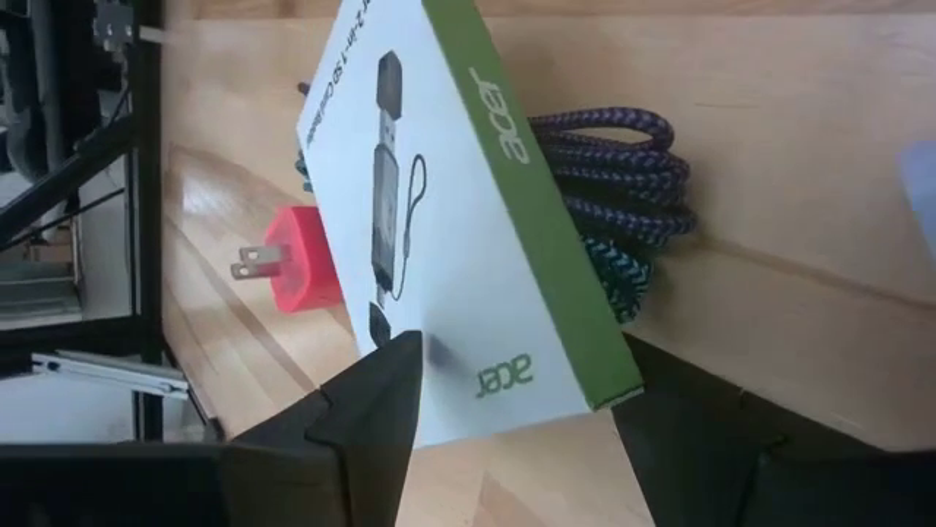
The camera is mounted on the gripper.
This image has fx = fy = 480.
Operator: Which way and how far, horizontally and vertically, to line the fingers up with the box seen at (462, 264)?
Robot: Left: 1.2 cm, up: 2.4 cm
